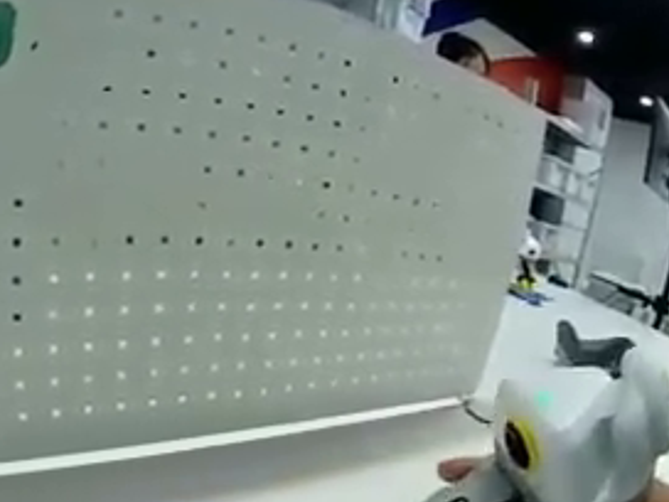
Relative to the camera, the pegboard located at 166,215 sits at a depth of 347 millimetres.
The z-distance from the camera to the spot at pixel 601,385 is 197 millimetres.
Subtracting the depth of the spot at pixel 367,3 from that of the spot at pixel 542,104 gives 1749 millimetres.
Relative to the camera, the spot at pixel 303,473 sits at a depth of 401 millimetres.
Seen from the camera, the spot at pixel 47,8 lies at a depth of 266 millimetres.
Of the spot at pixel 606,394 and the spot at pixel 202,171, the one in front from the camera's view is the spot at pixel 606,394.
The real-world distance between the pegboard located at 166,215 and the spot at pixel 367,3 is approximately 2879 millimetres.
